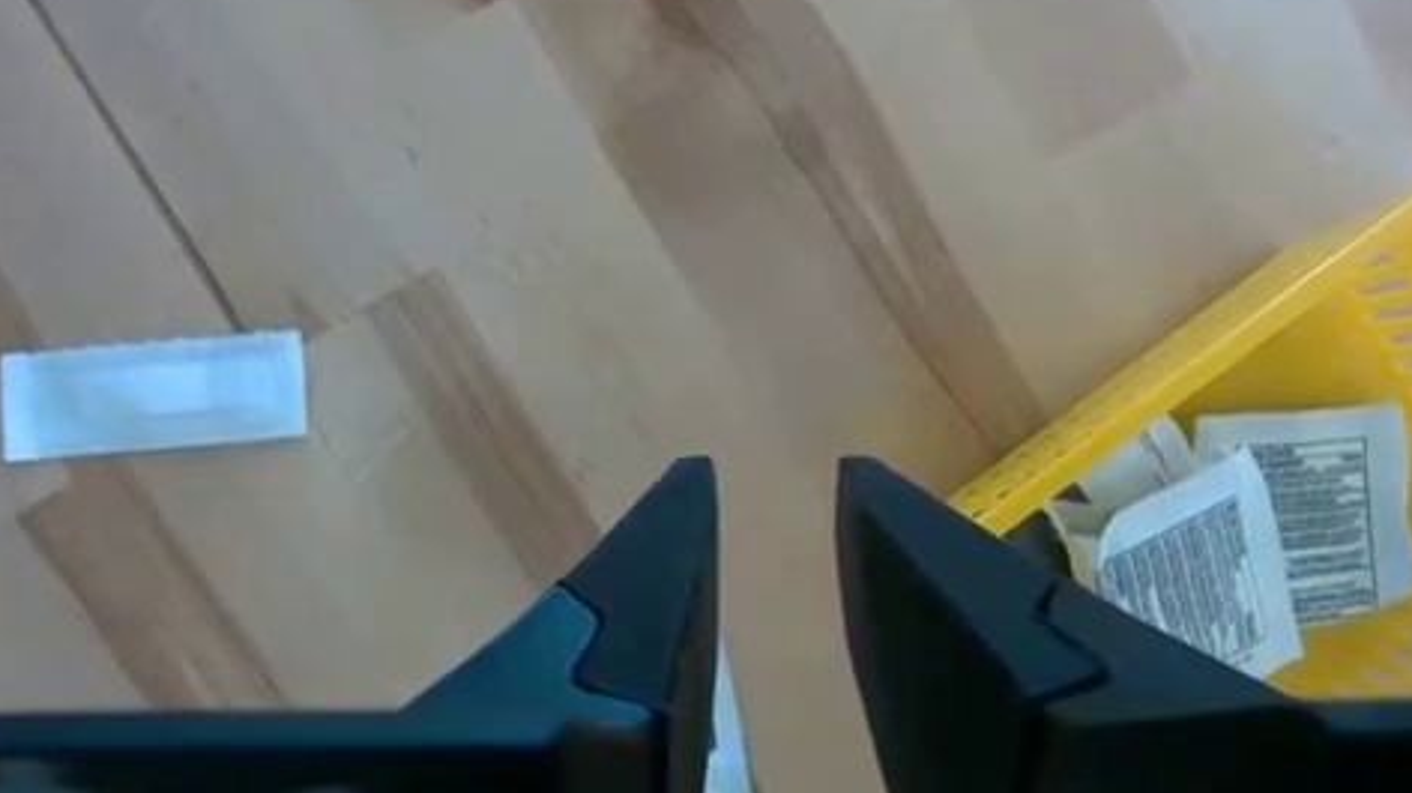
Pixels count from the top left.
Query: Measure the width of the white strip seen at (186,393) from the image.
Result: 0.9 inches.
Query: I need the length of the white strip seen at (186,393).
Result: 2.4 inches.
